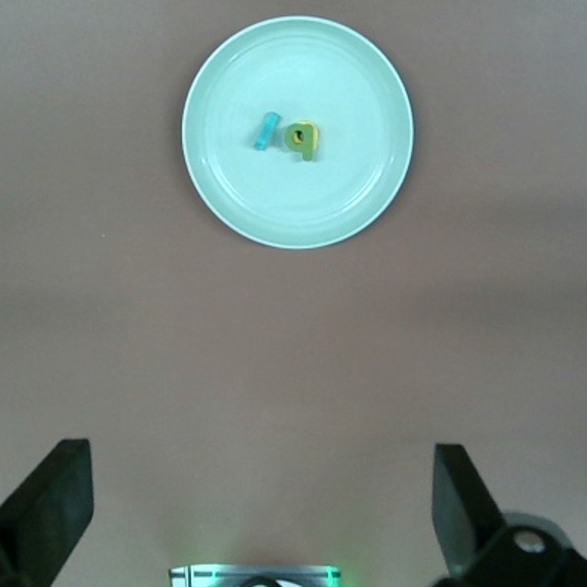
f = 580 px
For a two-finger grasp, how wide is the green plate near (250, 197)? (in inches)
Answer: 7.9
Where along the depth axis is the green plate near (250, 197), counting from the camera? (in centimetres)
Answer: 53.4
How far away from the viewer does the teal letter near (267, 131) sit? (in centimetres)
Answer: 51.0
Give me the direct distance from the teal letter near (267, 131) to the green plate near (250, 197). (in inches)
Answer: 2.5
